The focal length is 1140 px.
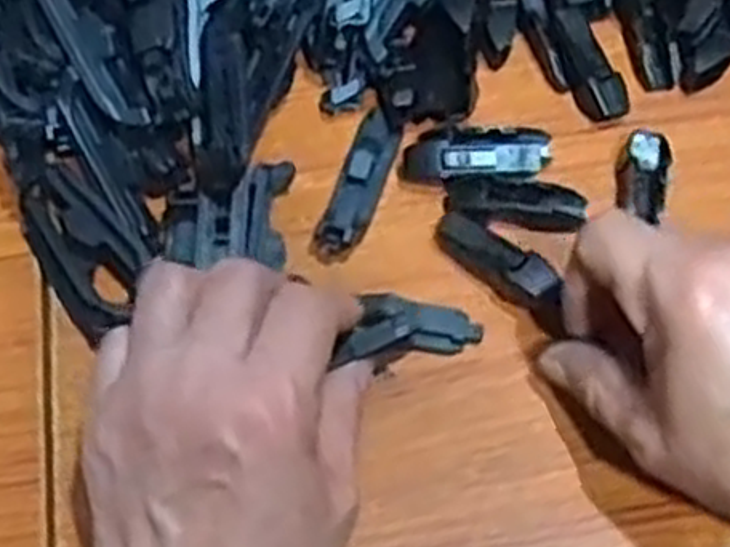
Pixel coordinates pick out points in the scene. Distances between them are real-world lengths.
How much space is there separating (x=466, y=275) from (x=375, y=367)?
0.054 m

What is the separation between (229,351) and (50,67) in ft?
0.501

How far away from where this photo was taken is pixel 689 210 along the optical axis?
0.448m

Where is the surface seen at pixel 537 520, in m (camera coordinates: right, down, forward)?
(0.060, 0.086, 0.397)

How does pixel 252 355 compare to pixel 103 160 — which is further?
pixel 103 160

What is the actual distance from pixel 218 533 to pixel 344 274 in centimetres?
13.8

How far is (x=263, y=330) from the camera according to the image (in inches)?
14.07

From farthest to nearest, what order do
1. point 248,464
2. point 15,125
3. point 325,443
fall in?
point 15,125 → point 325,443 → point 248,464

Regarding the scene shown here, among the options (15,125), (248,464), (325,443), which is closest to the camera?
(248,464)

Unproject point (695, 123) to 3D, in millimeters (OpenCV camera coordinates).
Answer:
(138, -62, 476)

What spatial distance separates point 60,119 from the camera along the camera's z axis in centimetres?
44.0

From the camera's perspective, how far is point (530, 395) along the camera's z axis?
415 mm

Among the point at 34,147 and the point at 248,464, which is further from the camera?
the point at 34,147

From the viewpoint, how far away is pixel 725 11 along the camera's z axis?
0.479m

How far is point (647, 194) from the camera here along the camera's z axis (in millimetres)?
444

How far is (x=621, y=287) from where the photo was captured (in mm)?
355

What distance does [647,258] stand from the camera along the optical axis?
34.6 cm

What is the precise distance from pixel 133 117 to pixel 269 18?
0.068m

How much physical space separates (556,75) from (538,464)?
17.0 cm

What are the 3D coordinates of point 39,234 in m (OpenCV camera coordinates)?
(-0.125, -0.015, 0.441)

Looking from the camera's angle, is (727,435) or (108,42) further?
(108,42)

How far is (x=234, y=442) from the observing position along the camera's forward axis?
1.090 feet

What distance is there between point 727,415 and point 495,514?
99mm
